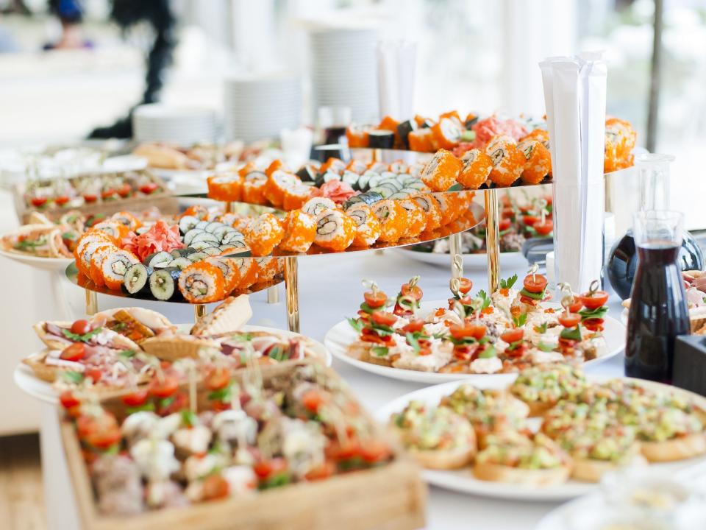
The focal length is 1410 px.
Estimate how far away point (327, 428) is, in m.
1.164
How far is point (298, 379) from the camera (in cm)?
123.7
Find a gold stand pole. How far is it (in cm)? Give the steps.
Pixel: (493, 239)
Edges: (491, 189), (493, 292)
Span in the image = sqrt((493 - 491)**2 + (292 - 189)**2) = 103 px
True span ~ 11.7 cm
Depth = focal length * true span / span in the image = 1410 * 11.7 / 103 = 160.2 cm
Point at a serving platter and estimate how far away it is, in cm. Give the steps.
Pixel: (50, 394)
Edges: (17, 383), (321, 344)
Span in the image = sqrt((321 - 17)**2 + (383 - 344)**2) = 306 px
True span ~ 29.0 cm
Depth = focal length * true span / span in the image = 1410 * 29.0 / 306 = 133.6 cm
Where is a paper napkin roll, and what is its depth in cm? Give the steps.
Pixel: (576, 164)
Edges: (574, 58), (579, 290)
Span in the image = sqrt((579 - 574)**2 + (290 - 58)**2) = 232 px
True span ~ 24.5 cm
Depth = focal length * true span / span in the image = 1410 * 24.5 / 232 = 148.9 cm
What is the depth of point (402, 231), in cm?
153.6
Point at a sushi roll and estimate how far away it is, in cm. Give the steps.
Pixel: (504, 160)
Edges: (501, 135), (508, 185)
Span in the image = sqrt((508 - 501)**2 + (185 - 135)**2) = 50 px
True span ~ 5.6 cm
Depth = focal length * true span / span in the image = 1410 * 5.6 / 50 = 157.9 cm
